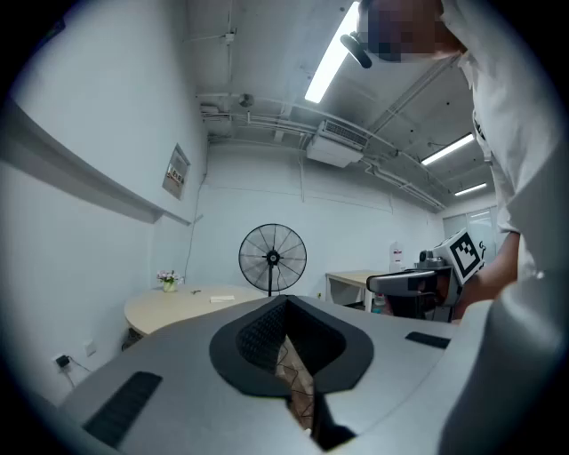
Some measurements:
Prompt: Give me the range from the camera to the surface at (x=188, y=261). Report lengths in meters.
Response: 1.810

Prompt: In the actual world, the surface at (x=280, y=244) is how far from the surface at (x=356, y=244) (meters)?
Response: 1.751

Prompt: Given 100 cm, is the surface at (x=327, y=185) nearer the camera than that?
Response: no

